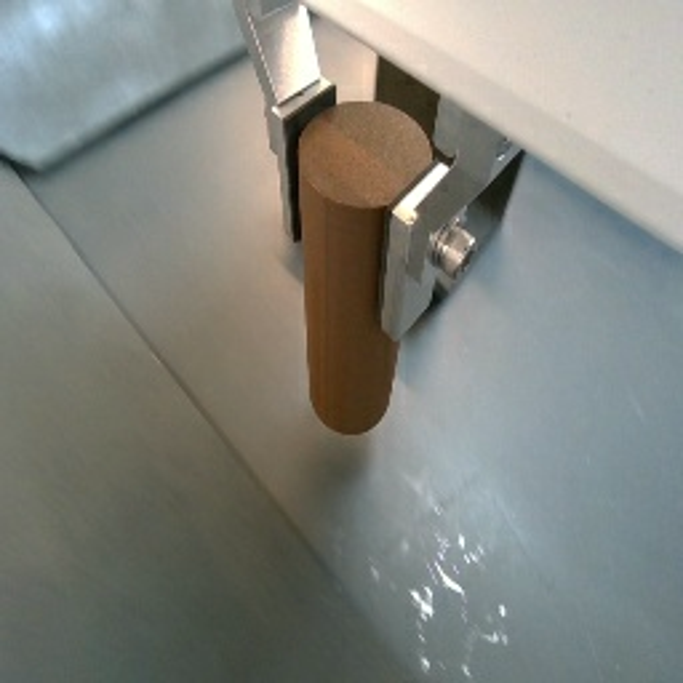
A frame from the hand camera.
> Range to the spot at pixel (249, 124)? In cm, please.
35 centimetres
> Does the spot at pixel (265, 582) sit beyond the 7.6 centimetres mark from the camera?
yes
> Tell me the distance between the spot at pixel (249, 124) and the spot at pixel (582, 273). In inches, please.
11 inches
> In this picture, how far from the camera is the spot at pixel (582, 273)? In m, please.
0.28 metres
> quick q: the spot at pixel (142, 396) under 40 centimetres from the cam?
yes
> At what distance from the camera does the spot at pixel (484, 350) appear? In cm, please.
25 centimetres
